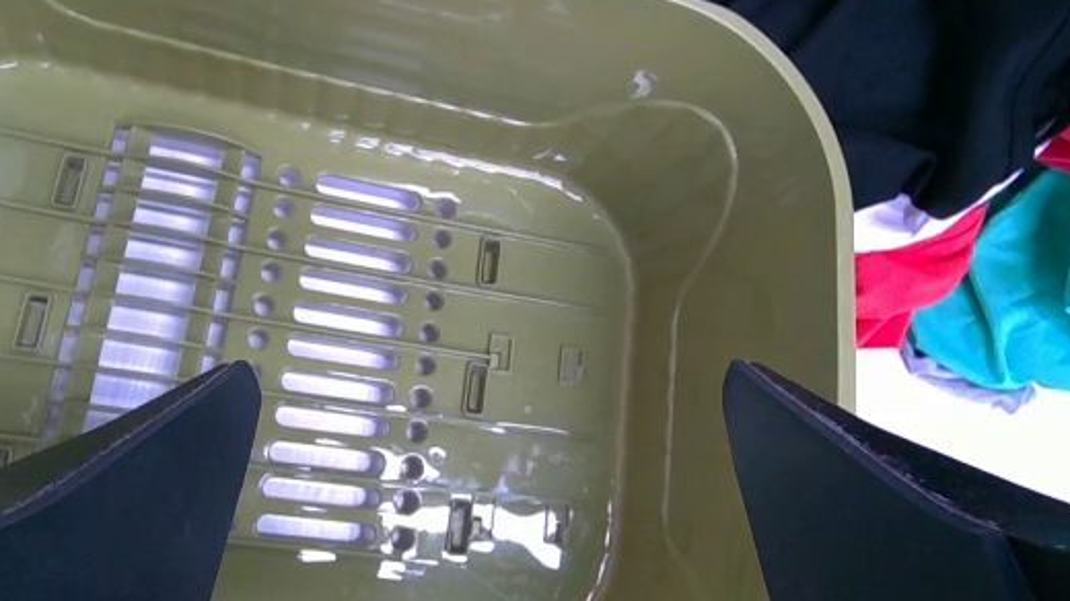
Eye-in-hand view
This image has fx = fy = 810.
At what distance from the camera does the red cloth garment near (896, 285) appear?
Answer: Around 44.6 cm.
